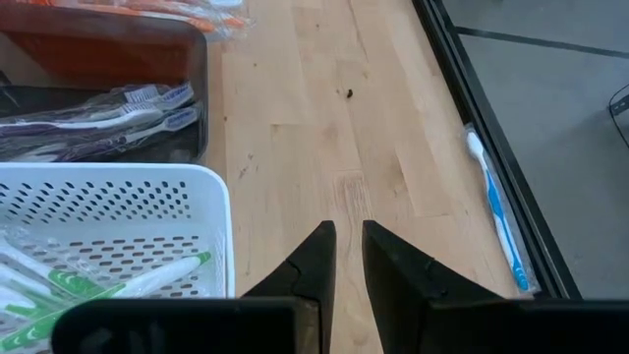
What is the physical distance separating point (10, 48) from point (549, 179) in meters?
2.010

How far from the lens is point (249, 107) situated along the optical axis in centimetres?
33.7

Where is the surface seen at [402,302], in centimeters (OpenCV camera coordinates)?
(1.9, 2.7, 6.9)

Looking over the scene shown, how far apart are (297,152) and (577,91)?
251.6 centimetres

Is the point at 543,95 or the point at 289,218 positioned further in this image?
the point at 543,95

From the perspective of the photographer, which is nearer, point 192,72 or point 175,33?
point 175,33

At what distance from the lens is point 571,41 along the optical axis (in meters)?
2.350

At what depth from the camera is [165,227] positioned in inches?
10.16

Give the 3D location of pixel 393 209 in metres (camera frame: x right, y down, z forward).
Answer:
(0.079, 0.033, 0.326)

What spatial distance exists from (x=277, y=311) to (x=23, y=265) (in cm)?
25.0

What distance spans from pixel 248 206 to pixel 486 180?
0.878 ft

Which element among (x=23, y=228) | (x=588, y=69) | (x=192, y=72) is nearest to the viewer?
(x=23, y=228)

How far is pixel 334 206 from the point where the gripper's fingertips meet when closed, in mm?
202

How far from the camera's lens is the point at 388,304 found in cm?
7.7

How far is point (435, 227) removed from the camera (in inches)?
12.92

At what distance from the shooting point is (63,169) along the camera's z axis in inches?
7.18

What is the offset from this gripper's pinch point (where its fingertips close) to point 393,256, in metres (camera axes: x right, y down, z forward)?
(0.008, 0.000, -0.033)

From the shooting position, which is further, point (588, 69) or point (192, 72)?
point (588, 69)

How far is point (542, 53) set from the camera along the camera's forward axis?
7.098 feet

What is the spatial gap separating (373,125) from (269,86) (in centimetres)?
12.7

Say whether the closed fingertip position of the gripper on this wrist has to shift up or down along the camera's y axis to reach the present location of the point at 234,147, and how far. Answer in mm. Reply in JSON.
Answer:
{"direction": "up", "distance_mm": 49}

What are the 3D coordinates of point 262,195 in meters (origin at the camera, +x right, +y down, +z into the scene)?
(-0.050, 0.016, 0.297)

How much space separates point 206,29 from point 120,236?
181 mm

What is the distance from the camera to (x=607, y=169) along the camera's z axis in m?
1.791

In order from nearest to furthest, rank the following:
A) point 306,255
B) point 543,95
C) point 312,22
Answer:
point 306,255 → point 312,22 → point 543,95

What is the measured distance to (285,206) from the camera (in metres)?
0.298

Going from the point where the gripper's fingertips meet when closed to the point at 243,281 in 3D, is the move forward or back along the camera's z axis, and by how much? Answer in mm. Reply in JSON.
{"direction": "forward", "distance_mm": 150}
